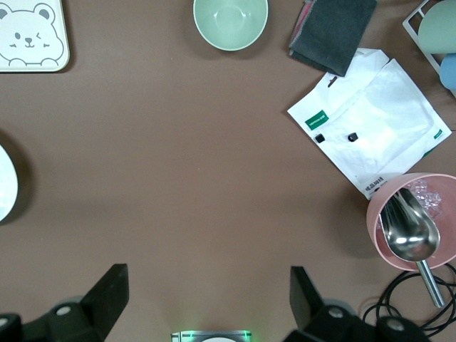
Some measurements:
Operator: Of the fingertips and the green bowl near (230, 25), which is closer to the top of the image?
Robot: the green bowl near (230, 25)
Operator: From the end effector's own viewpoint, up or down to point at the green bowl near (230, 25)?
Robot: up
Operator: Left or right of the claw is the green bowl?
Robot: right
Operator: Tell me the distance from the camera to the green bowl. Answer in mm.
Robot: 481 mm
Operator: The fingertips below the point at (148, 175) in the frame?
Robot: yes
